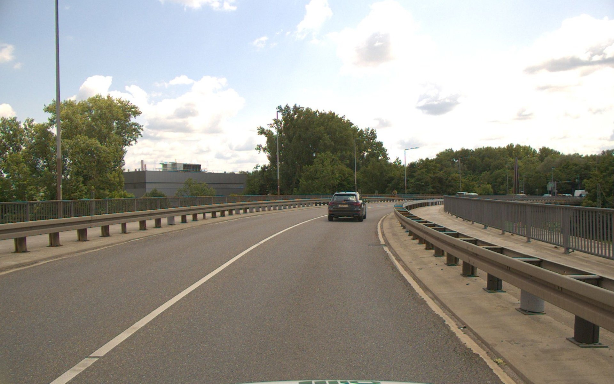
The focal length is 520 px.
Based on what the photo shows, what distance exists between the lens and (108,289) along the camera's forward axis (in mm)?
7814

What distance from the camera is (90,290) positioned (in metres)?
7.77

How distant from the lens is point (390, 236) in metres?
17.1

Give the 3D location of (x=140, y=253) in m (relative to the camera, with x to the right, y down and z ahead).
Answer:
(-4.10, 1.47, 12.35)

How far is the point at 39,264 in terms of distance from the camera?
10.3 meters

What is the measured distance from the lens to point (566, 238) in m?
11.3

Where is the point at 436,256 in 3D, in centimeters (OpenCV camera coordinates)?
(273, 141, 1127)

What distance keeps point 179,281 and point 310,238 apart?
8076 mm

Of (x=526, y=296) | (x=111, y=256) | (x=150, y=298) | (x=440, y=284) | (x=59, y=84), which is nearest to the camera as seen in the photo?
(x=526, y=296)

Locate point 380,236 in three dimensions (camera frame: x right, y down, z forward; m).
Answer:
(2.35, 1.54, 17.72)

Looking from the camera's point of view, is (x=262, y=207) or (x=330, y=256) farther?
(x=262, y=207)

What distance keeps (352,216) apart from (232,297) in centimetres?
1829

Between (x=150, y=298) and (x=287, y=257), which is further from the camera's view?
(x=287, y=257)

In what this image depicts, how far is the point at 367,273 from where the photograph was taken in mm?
9905

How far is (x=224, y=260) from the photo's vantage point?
36.7 ft

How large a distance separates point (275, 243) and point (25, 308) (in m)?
8.94

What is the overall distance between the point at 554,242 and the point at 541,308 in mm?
6621

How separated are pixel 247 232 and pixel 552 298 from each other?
14.3 meters

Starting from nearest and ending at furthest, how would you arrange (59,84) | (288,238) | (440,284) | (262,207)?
1. (440,284)
2. (288,238)
3. (59,84)
4. (262,207)

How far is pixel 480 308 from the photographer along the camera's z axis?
6513 mm

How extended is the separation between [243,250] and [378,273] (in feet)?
14.3

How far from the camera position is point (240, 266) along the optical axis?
10.4 m

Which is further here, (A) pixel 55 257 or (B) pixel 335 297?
(A) pixel 55 257
